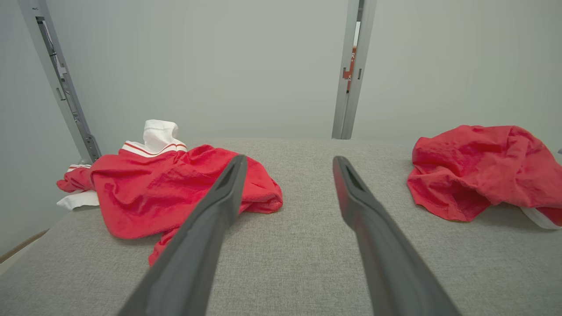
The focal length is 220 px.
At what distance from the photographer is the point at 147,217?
26.4cm

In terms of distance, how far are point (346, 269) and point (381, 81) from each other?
676mm

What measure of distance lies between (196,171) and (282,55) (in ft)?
1.800

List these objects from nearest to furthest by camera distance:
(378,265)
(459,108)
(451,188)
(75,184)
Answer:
(378,265), (451,188), (75,184), (459,108)

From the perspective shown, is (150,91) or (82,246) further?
(150,91)

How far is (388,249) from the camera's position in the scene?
6.3 cm

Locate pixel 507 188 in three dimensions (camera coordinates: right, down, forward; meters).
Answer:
(0.269, 0.044, 0.241)

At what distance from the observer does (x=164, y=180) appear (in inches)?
10.75

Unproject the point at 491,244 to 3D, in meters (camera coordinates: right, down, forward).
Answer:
(0.253, 0.112, 0.243)

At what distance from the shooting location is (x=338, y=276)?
21.6 centimetres

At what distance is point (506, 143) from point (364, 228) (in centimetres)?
37.2

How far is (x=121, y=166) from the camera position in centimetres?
30.0

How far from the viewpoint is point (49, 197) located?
0.540 m

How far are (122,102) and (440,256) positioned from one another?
985 mm

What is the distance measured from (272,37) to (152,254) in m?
0.661

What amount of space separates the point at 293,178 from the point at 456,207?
0.228 m

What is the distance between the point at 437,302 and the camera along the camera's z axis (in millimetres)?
49

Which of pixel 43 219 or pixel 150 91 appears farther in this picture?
pixel 150 91

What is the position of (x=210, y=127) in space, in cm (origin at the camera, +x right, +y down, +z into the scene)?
(-26.9, -9.3, 81.4)

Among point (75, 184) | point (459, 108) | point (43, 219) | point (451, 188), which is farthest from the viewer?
point (459, 108)

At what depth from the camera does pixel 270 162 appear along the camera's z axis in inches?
15.62

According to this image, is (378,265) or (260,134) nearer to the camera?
(378,265)

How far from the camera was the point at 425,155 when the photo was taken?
35.2 centimetres
